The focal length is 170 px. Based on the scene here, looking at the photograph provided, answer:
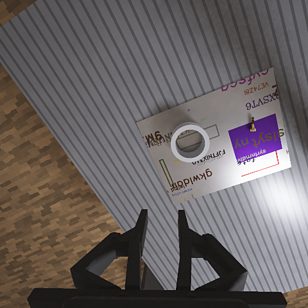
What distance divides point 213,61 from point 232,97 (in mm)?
100

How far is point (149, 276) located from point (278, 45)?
1747mm

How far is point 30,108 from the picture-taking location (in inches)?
52.55

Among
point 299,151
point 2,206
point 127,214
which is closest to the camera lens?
point 299,151

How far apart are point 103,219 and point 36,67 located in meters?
1.411

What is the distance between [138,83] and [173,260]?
24.31 inches

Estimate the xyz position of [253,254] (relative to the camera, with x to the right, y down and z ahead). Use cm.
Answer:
(36.2, 36.2, 59.0)

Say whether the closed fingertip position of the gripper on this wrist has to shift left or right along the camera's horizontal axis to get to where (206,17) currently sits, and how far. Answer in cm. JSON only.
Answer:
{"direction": "right", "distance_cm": 11.4}

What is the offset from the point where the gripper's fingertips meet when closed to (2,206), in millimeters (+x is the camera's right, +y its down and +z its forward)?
(-1343, 408, 1505)

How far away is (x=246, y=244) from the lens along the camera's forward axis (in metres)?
0.578

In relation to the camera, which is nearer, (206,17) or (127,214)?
(206,17)

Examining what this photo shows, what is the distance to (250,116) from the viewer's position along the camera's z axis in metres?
0.438

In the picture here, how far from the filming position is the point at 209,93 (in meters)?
0.433

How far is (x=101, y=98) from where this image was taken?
1.541 feet

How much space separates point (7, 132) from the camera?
1.419 meters

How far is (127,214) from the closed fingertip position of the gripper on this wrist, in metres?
0.462

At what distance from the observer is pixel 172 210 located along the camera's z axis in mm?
562

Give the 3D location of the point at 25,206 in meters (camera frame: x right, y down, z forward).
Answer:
(-1.129, 0.469, 1.639)

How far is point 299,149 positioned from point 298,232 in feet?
0.994

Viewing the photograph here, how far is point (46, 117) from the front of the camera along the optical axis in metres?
0.503

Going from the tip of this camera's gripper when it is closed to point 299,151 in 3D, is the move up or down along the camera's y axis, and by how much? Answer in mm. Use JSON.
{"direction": "up", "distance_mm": 63}

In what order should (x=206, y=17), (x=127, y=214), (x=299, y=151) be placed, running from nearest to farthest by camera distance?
(x=206, y=17) < (x=299, y=151) < (x=127, y=214)

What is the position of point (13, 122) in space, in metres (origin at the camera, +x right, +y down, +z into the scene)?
(-1.033, -0.237, 1.385)

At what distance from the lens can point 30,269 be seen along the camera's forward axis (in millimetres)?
1903

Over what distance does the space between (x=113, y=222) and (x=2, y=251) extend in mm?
1194

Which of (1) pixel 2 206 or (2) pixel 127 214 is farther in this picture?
(1) pixel 2 206
